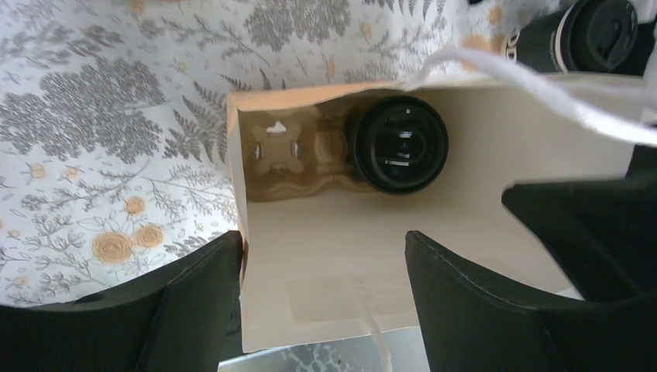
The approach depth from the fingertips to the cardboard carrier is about 7.3 centimetres.
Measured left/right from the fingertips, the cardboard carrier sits 0.2 centimetres left.
